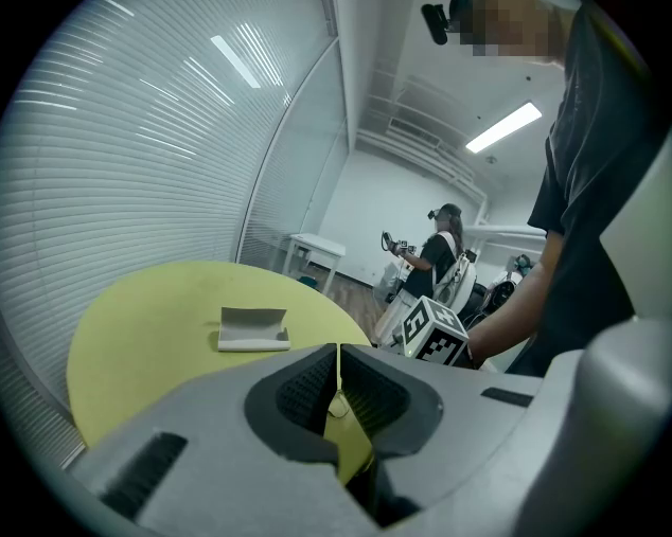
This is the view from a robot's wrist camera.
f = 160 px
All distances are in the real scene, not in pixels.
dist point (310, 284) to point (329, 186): 152.8 centimetres
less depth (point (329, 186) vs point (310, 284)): point (310, 284)
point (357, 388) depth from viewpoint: 8.5 centimetres
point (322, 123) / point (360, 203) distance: 177.0 centimetres
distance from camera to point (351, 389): 9.1 centimetres
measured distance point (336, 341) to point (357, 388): 39.7 centimetres
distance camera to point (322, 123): 113.4 centimetres
